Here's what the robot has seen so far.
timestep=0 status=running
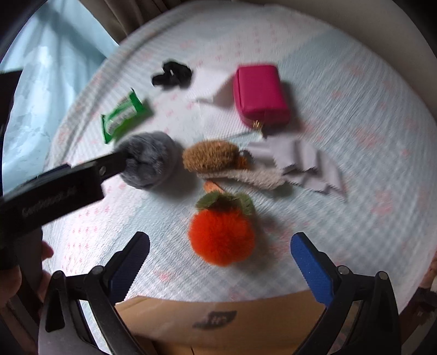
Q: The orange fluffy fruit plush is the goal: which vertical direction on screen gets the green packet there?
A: down
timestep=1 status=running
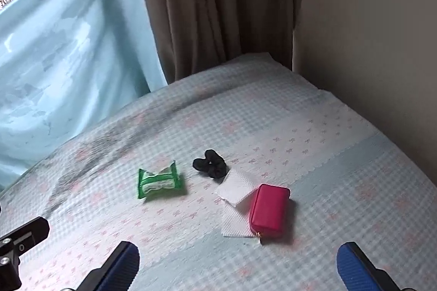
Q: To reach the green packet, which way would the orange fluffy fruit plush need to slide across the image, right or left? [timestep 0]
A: left
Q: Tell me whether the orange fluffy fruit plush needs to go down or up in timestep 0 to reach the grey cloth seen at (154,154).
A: up
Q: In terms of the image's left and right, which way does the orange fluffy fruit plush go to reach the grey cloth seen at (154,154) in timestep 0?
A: left
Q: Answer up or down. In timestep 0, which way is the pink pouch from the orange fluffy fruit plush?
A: up
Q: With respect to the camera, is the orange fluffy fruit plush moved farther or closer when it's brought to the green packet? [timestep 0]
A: farther
